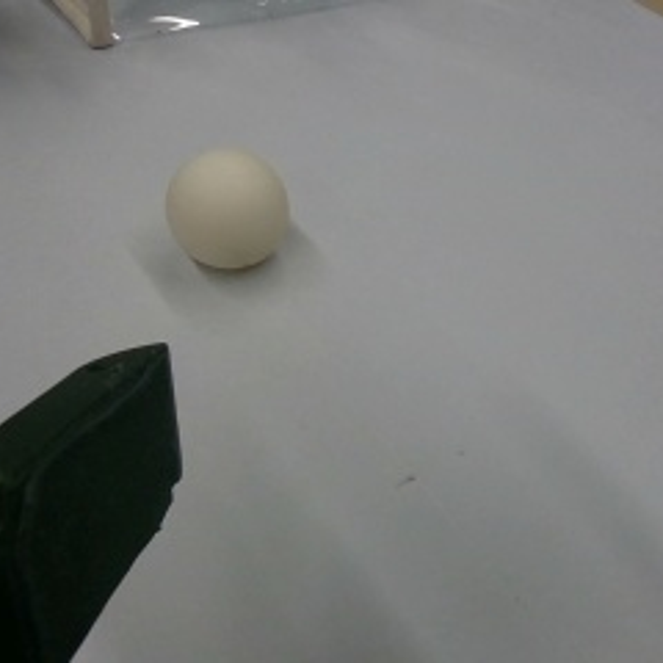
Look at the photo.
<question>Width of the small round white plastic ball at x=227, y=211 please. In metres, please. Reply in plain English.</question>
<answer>To grasp the small round white plastic ball at x=227, y=211, the gripper must open about 0.038 m.</answer>
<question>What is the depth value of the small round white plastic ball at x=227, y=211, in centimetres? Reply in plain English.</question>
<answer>The camera is separated from the small round white plastic ball at x=227, y=211 by 18.6 cm.</answer>
